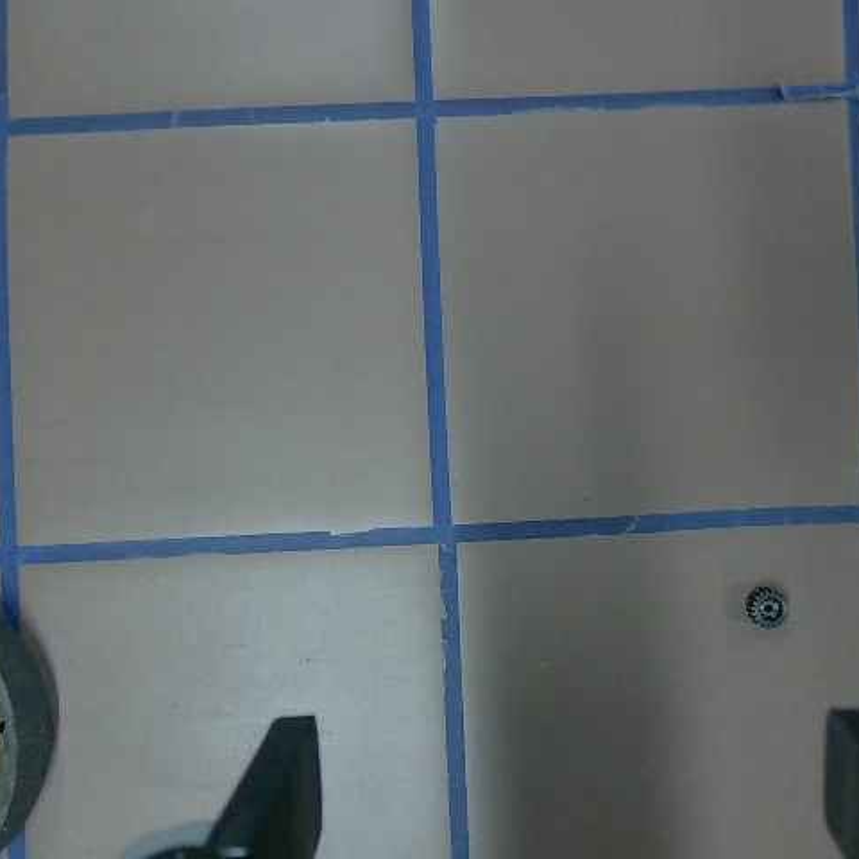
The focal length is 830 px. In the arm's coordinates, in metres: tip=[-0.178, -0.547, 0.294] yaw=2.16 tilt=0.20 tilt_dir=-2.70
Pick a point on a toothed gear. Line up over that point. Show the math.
Toothed gear: at (766, 607)
Going straight down, the gripper lands at: (515, 582)
Gap right in the image: about 0.139 m
Gap up in the image: about -0.017 m
Image right, in the arm's axes = (cos(yaw), sin(yaw)) = (cos(2.16), sin(2.16)) = (-0.556, 0.831)
Image up, in the arm's axes = (-sin(yaw), cos(yaw)) = (-0.831, -0.556)
Move = gap right * image right + gap up * image up = 0.139 * (-0.556, 0.831) + (-0.017) * (-0.831, -0.556) = (-0.063, 0.125) m
Target = tip + move = (-0.178, -0.547) + (-0.063, 0.125) = (-0.241, -0.422) m
Distance to move = sqrt((-0.063)^2 + 0.125^2) = 0.140 m
Already lined up (within 0.02 m)? 0.140 >= 0.02, so no
